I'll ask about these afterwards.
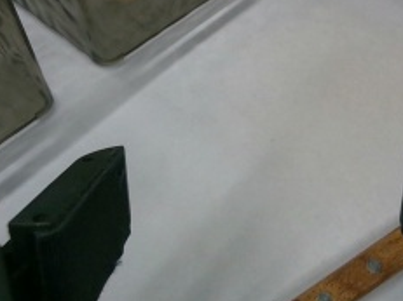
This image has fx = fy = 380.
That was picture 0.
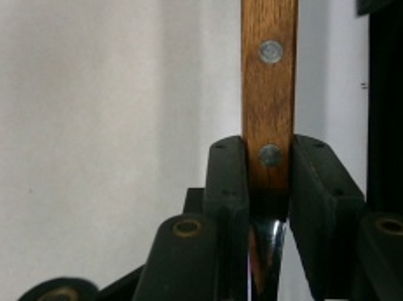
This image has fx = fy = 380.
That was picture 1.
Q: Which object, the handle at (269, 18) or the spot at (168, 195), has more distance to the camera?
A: the spot at (168, 195)
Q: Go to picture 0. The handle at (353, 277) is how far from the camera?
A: about 149 millimeters
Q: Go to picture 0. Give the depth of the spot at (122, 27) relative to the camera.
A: about 209 millimeters
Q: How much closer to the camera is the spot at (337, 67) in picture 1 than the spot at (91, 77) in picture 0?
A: 60 millimeters
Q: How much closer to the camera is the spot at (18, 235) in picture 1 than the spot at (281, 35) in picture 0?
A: 74 millimeters
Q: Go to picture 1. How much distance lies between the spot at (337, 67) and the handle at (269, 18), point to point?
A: about 88 millimeters
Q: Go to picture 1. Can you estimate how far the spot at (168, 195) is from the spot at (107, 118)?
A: about 42 millimeters
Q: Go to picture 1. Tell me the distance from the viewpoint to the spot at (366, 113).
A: about 155 millimeters
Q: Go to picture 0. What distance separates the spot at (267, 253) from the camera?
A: about 166 millimeters
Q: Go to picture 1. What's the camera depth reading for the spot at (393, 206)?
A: about 195 millimeters
